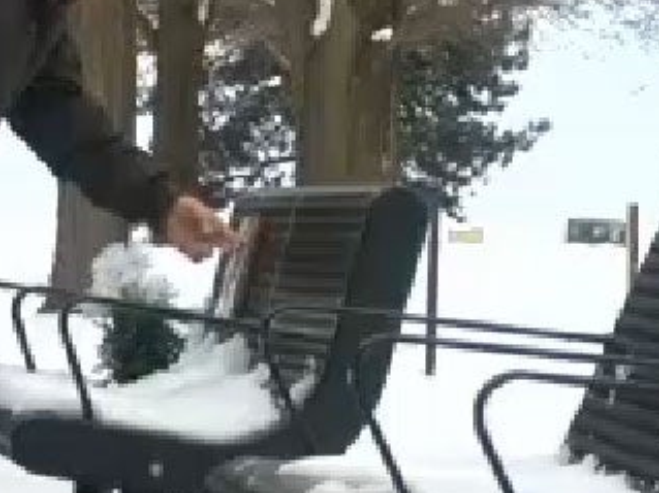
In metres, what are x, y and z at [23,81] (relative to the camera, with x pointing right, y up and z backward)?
(-0.60, 0.32, -4.87)

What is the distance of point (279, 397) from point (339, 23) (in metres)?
6.12

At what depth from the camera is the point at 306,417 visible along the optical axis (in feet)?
14.9

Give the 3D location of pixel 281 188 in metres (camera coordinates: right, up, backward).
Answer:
(-0.11, 0.13, -5.55)

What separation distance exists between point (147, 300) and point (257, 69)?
32029mm

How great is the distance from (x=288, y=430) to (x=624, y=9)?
1944 cm

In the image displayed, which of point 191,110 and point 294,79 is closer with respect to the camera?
point 294,79

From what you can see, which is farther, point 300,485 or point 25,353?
point 25,353

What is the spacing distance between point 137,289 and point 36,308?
13.0 meters

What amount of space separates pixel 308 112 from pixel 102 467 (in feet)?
22.1

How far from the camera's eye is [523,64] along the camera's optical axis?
41.2 metres

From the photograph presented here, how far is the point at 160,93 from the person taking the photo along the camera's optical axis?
18.8m

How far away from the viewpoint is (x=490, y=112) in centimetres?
4317

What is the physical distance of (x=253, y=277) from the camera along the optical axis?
542 centimetres

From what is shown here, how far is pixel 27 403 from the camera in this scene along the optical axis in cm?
469

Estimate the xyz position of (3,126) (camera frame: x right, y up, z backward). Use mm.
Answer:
(-699, 256, -5354)

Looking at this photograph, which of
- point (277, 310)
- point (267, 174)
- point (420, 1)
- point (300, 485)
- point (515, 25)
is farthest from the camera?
point (267, 174)

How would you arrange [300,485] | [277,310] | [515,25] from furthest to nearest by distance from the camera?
[515,25] → [277,310] → [300,485]

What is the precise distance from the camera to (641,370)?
11.7 feet

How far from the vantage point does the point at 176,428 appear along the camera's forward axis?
449cm

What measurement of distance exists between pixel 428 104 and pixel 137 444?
119ft

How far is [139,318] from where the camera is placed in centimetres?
638

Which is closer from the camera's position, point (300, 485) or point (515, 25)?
point (300, 485)
